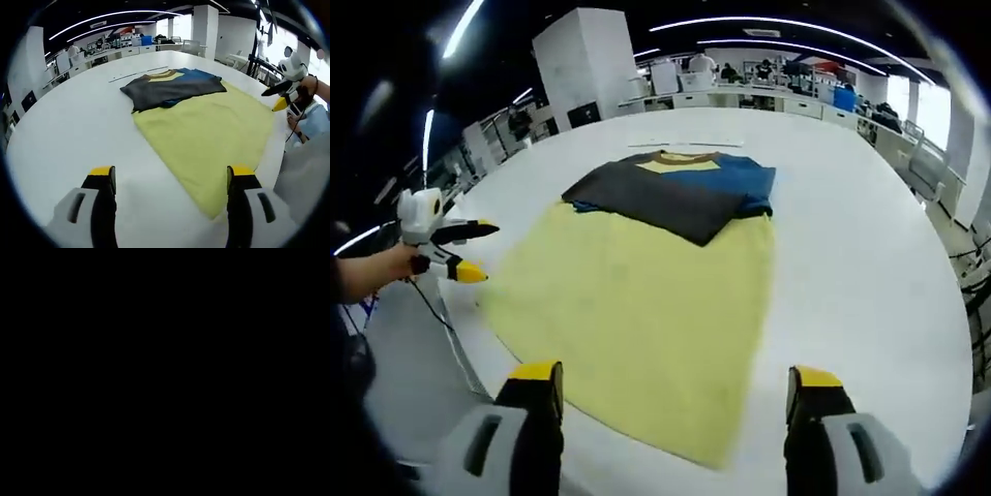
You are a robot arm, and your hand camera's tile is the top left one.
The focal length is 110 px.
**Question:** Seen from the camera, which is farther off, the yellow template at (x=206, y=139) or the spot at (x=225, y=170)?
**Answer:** The yellow template at (x=206, y=139).

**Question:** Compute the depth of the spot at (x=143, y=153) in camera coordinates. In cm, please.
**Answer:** Approx. 16.4 centimeters.

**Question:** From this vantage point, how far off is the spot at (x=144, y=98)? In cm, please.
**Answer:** Approx. 26.6 centimeters.

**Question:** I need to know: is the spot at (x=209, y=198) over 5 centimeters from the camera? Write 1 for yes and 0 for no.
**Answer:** 1

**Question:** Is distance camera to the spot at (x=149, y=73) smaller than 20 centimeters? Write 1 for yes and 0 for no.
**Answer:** 0

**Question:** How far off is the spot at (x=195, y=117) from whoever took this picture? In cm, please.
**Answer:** Approx. 22.1 centimeters.

